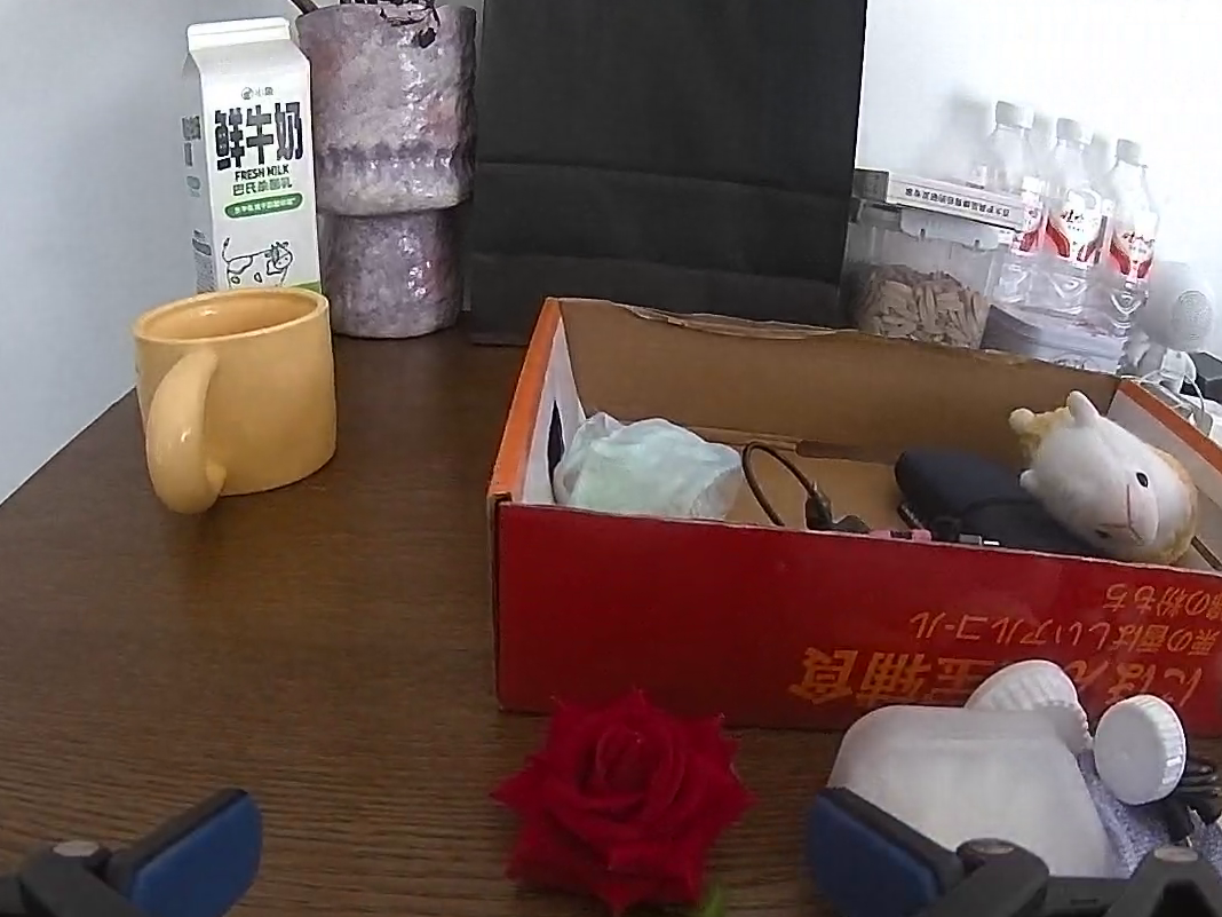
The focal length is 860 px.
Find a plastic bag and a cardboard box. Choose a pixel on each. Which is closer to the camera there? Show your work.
Plastic bag: at (657, 469), depth ≈ 28.9 cm
Cardboard box: at (746, 619), depth ≈ 22.7 cm
Depths: 22.7 < 28.9
Closer: cardboard box
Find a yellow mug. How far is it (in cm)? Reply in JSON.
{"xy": [238, 381], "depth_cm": 34.2}
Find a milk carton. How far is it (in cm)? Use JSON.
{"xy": [244, 71], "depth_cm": 43.5}
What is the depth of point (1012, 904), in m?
0.08
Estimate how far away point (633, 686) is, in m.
0.24
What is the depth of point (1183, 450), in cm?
33.2
